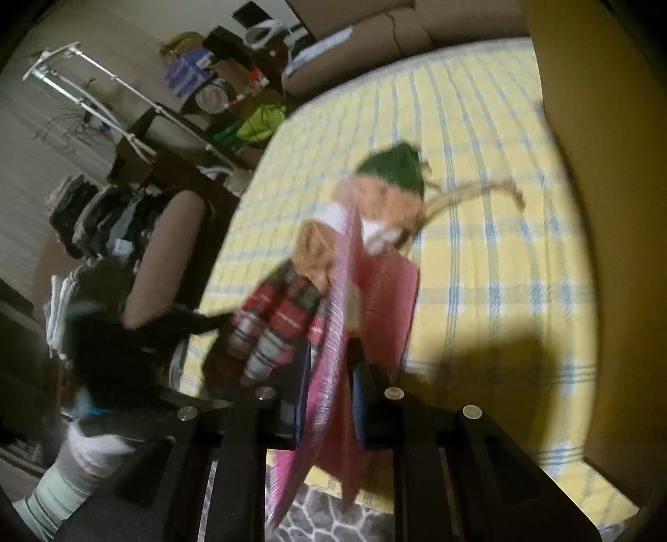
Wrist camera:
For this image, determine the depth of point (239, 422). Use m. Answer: 0.063 m
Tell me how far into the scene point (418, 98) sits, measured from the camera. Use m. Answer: 0.250 m
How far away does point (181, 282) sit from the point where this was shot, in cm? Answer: 70.4 cm
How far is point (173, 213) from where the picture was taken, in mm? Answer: 720 mm
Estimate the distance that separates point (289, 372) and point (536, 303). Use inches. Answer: 5.6 in
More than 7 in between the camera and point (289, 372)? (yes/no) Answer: no
